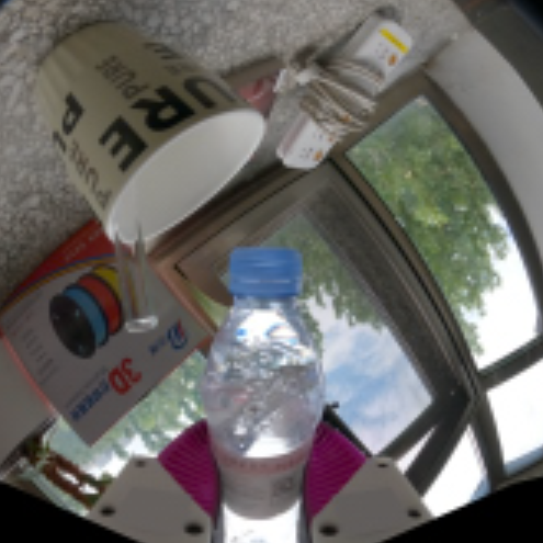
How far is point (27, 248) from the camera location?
0.22 m

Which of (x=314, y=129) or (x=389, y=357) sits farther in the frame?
(x=389, y=357)

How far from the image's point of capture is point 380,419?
30.11 inches

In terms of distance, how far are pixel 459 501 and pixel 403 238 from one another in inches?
54.10

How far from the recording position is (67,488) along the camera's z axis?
0.662 ft

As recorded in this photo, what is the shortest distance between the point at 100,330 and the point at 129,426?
433 millimetres

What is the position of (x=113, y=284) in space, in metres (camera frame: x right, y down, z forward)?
(-0.182, 0.011, 0.297)

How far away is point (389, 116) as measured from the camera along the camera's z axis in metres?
0.75

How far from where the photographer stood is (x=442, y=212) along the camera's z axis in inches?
31.87

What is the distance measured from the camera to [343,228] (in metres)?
0.85

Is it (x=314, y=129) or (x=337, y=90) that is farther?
(x=314, y=129)

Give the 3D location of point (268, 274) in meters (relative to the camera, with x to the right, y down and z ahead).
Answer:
(-0.001, 0.001, 0.097)

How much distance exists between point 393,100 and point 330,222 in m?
0.46

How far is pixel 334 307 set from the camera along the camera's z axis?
78.8 cm

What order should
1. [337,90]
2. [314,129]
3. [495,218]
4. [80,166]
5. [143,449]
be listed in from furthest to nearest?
1. [495,218]
2. [143,449]
3. [314,129]
4. [337,90]
5. [80,166]

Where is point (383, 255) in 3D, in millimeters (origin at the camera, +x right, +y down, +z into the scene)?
(344, -57, 841)

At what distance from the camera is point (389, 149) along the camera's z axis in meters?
0.81

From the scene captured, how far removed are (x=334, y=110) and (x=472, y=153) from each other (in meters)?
0.66

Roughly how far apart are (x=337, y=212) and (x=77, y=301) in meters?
0.75

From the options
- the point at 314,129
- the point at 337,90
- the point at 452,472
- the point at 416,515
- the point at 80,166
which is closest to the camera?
the point at 416,515

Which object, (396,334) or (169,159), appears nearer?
(169,159)

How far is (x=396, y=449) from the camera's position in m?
0.77

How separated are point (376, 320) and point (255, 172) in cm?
55.1
